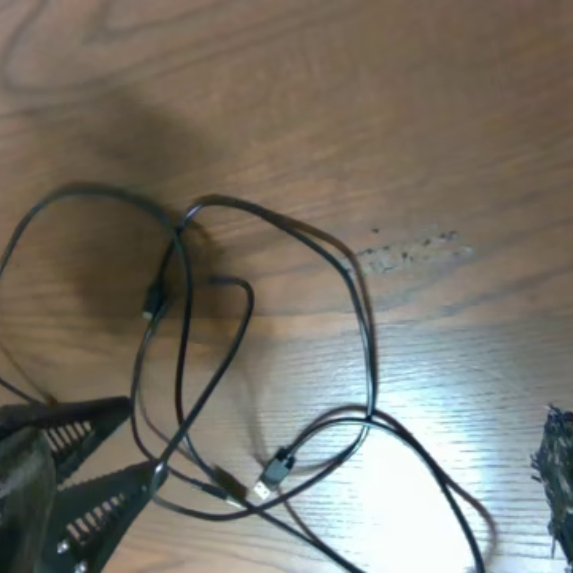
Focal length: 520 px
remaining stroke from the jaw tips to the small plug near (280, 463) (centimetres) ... 21.4
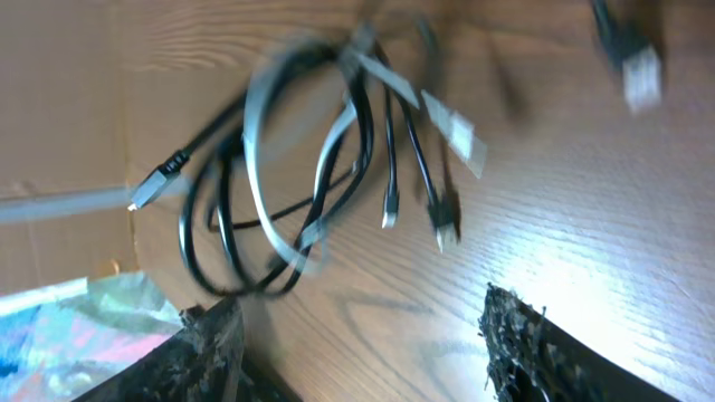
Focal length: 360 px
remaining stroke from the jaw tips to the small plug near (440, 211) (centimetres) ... 15.6
